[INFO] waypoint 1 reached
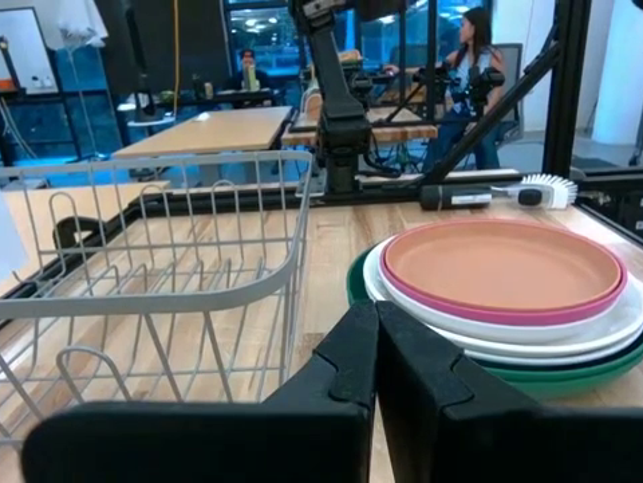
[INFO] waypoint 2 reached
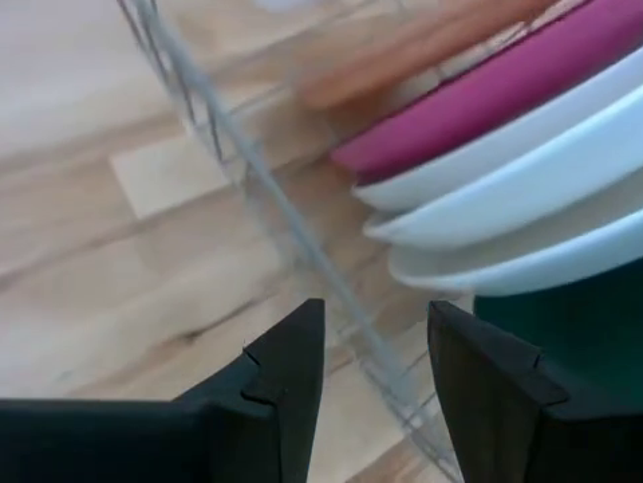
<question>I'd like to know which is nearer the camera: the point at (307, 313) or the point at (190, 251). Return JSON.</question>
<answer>{"answer": "point at (307, 313)"}</answer>
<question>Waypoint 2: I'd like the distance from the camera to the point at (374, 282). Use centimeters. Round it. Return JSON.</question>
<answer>{"answer_cm": 33}</answer>
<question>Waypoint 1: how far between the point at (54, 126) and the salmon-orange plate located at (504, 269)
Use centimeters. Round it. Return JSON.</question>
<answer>{"answer_cm": 416}</answer>
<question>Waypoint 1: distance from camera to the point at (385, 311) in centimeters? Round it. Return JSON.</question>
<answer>{"answer_cm": 10}</answer>
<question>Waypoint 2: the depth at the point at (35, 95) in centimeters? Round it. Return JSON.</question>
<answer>{"answer_cm": 27}</answer>
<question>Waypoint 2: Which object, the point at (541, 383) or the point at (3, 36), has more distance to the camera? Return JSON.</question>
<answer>{"answer": "point at (3, 36)"}</answer>
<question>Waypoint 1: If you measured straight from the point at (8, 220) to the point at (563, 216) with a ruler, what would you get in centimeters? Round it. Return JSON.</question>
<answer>{"answer_cm": 69}</answer>
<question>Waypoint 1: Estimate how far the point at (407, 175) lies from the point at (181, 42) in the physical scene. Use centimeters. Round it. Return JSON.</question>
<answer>{"answer_cm": 333}</answer>
